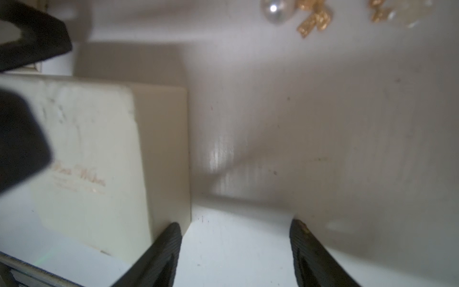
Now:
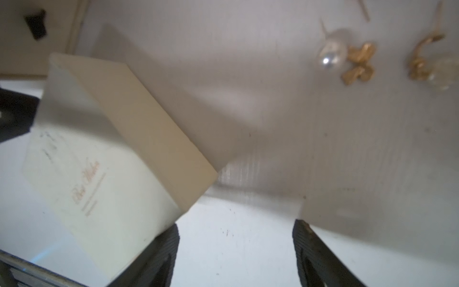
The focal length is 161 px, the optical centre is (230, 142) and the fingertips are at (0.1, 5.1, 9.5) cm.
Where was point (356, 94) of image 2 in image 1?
[316, 46]
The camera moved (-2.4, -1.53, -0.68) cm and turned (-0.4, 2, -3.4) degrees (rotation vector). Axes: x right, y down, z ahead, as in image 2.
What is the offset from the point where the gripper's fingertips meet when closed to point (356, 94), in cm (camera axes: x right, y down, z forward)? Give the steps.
Match in image 1: (316, 46)
Lens distortion: small
With the camera's turn undone = (316, 46) rotated by (0.4, -2, 3.4) degrees = (315, 51)
Shift in y = 51 - 94 = -43 px
Pixels from centre = 51 - 142 = -91 px
Depth = (focal length × move down - pixels from centre × move ahead) / shift = (161 × (-1.53) - (-91) × (-0.68)) / (-43) = (-246.33 - 61.88) / (-43) = -308.21 / (-43) = 7.2 cm
Right of the camera = (x - centre x) × depth / focal length = (356 - 230) × 7.2 / 161 = 5.6 cm
Down from the camera = (y - centre y) × depth / focal length = (94 - 142) × 7.2 / 161 = -2.1 cm
From the fingertips = (right, down, depth) - fingertips = (5.6, -2.1, 7.2) - (0.1, 5.1, 9.5) = (5.5, -7.2, -2.3) cm
Would the fingertips close on that exact spot? no
